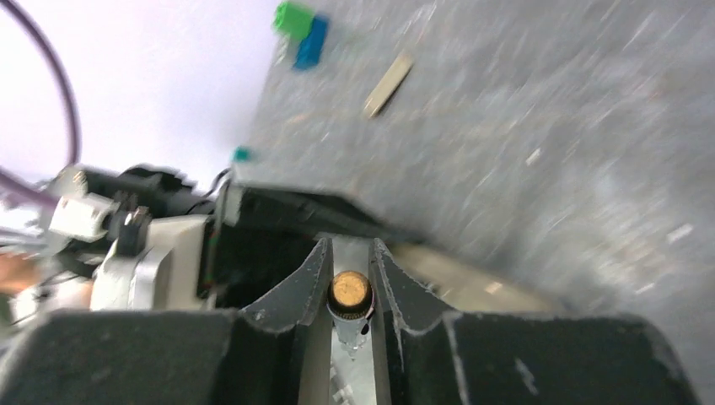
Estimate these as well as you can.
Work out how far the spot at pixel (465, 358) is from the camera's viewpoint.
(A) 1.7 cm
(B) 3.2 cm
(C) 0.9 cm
B
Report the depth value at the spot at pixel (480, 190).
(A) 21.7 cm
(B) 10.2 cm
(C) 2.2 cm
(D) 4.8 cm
A
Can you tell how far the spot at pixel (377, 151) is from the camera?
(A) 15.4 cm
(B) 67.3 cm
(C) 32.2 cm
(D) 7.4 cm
C
